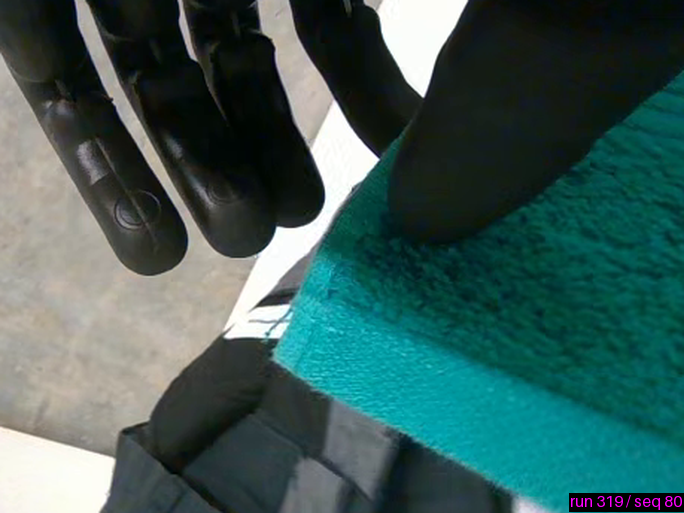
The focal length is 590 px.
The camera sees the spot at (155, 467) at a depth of 29.0cm.
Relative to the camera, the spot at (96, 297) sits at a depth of 56.5cm.
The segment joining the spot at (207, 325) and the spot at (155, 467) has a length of 32.8cm.
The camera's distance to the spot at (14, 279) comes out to 53.4cm.
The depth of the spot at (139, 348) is 59.2cm.
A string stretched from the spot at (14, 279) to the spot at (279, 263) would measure 25.2cm.
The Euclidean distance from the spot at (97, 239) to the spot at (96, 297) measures 5.9cm.
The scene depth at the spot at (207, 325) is 61.3cm.
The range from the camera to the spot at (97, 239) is 55.4cm.
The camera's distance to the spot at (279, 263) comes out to 55.7cm.
